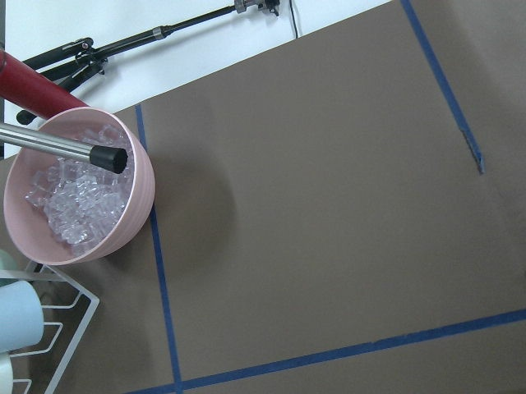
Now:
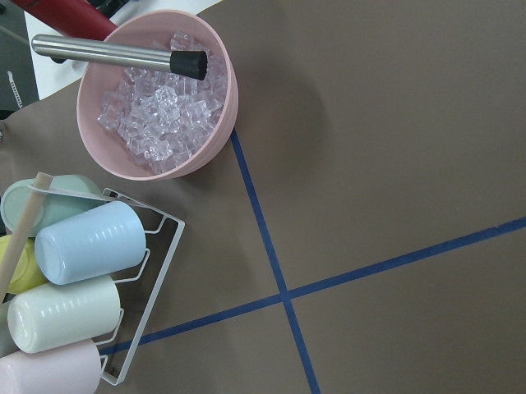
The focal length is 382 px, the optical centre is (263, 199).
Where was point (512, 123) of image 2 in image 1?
[396, 242]
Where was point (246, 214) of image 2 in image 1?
[154, 299]
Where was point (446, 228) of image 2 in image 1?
[328, 337]
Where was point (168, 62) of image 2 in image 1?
[87, 155]
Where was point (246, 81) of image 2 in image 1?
[172, 170]
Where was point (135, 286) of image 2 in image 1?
[46, 358]
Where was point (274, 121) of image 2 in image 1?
[191, 211]
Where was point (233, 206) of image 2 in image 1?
[144, 289]
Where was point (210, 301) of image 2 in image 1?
[111, 382]
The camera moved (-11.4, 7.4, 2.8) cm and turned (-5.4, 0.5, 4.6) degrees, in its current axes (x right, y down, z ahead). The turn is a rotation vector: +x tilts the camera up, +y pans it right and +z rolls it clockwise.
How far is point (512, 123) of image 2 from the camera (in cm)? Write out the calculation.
Match in image 1: (396, 242)
Lens distortion: small
With the camera's turn undone = (396, 242) rotated by (5.4, -0.5, -4.6) degrees = (393, 195)
Disparity in x = 393 − 512 = -119 px
Pixels from centre = 393 − 263 = 130 px
Depth = (focal length × move right − pixels from centre × move ahead) ÷ disparity = (382 × (-11.4) − 130 × 2.8) ÷ (-119) = (-4354.8 − 364) ÷ (-119) = -4718.8 ÷ (-119) = 39.7 cm
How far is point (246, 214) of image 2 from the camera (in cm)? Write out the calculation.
Match in image 1: (154, 299)
Lens distortion: small
With the camera's turn undone = (154, 299) rotated by (5.4, -0.5, -4.6) degrees = (160, 270)
Disparity in x = 160 − 246 = -86 px
Pixels from centre = 160 − 263 = -103 px
Depth = (focal length × move right − pixels from centre × move ahead) ÷ disparity = (382 × (-11.4) − (-103) × 2.8) ÷ (-86) = (-4354.8 − (-288.4)) ÷ (-86) = -4066.4 ÷ (-86) = 47.3 cm
